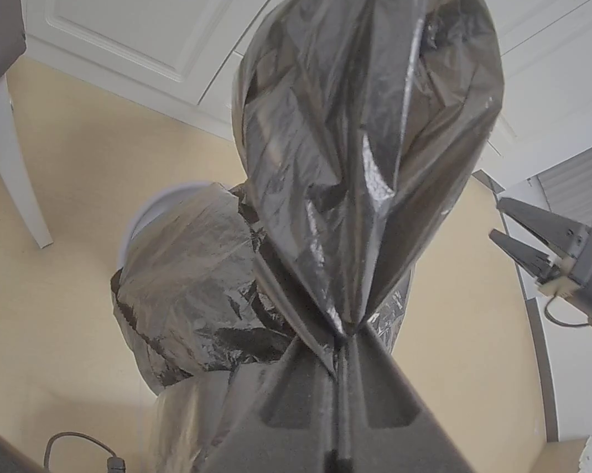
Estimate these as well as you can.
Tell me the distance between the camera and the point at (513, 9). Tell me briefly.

Roughly 29.5 cm from the viewpoint.

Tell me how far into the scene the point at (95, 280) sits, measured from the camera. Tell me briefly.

I'd estimate 46.4 cm.

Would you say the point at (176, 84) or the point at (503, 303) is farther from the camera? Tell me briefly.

Looks like the point at (503, 303).

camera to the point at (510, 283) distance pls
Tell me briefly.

Depth: 168.4 cm.

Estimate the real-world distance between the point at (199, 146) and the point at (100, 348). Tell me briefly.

~46.8 cm

